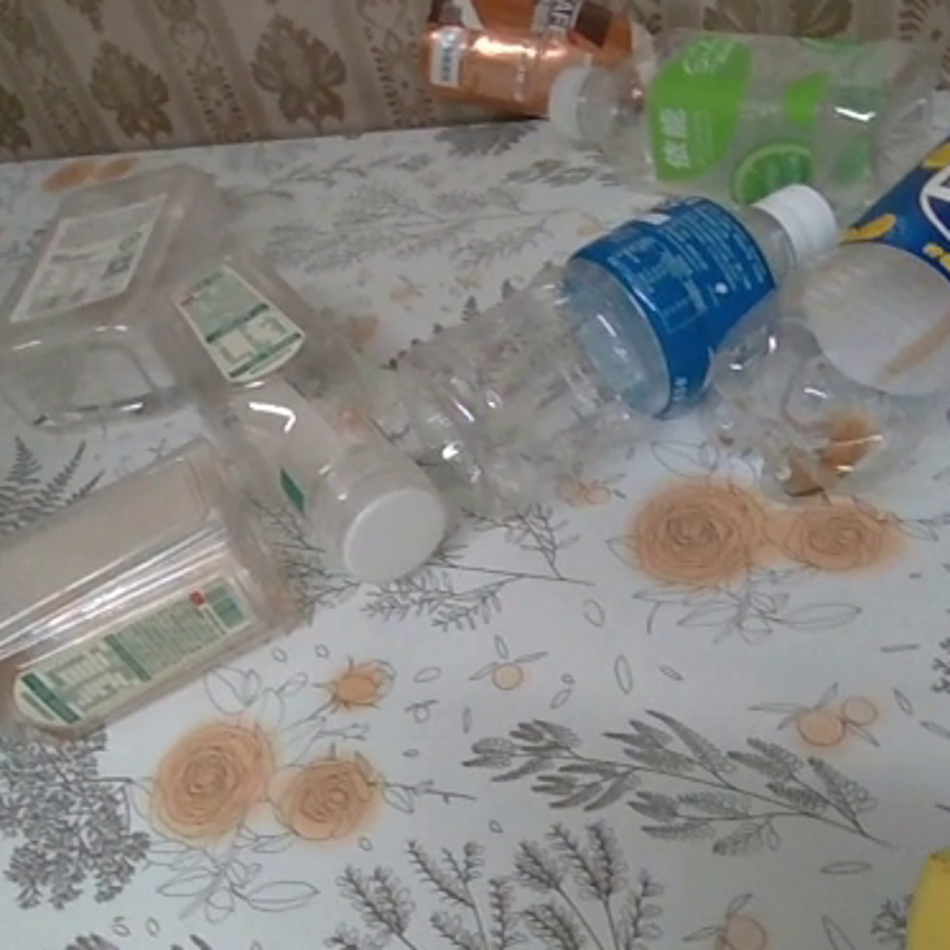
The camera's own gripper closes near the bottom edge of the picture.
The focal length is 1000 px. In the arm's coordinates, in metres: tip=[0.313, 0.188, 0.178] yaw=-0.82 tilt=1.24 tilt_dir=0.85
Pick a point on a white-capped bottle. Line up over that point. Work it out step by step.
White-capped bottle: pixel (309, 452)
Where the gripper would land: below the image
Offset right in the image ≈ -0.066 m
Offset up in the image ≈ 0.212 m
Image right, in the arm's axes = (cos(yaw), sin(yaw)) = (cos(-0.82), sin(-0.82)) = (0.682, -0.731)
Image up, in the arm's axes = (-sin(yaw), cos(yaw)) = (0.731, 0.682)
Move = offset right × image right + offset up × image up = -0.066 × (0.682, -0.731) + 0.212 × (0.731, 0.682) = (0.110, 0.193) m
Target = tip + move = (0.313, 0.188) + (0.110, 0.193) = (0.423, 0.381) m
Distance to move = √(0.110² + 0.193²) = 0.222 m
Lined up to begin with (within 0.02 m)? 0.222 ≥ 0.02, so no
